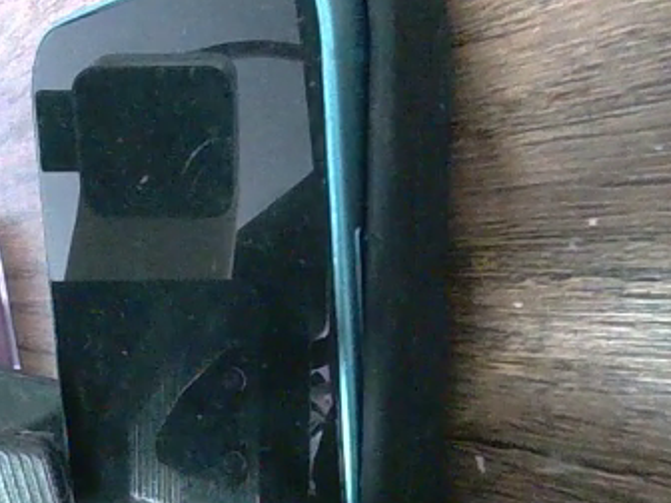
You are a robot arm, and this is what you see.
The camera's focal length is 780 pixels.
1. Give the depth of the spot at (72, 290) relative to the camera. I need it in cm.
The depth is 11.4 centimeters.
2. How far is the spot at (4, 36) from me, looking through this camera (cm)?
Roughly 19.7 centimeters from the viewpoint.
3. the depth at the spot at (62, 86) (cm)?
Looks like 11.5 centimeters.
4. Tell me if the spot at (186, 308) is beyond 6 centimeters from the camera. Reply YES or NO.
YES
